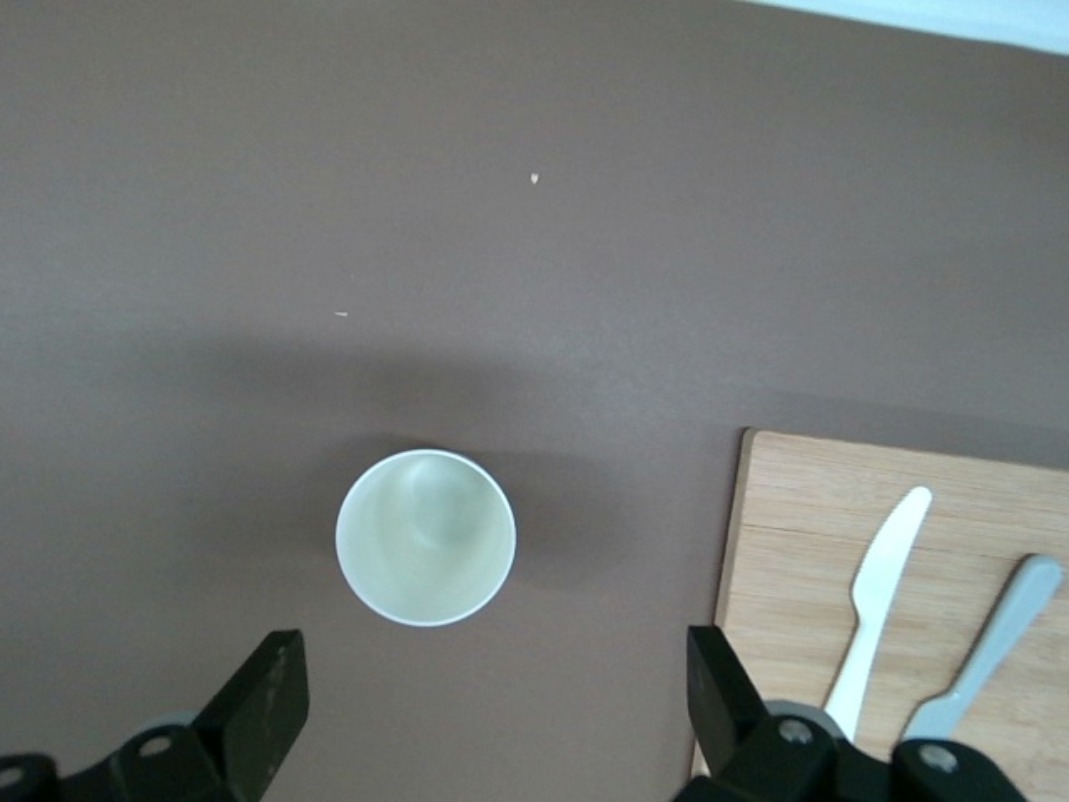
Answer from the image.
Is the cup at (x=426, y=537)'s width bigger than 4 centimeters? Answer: Yes.
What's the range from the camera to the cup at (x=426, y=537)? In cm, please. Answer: 35.4 centimeters.
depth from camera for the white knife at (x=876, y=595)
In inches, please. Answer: 13.8 inches.
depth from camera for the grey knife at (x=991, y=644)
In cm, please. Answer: 35.3 centimeters.
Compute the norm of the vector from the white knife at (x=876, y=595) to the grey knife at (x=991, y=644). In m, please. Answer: 0.071 meters.
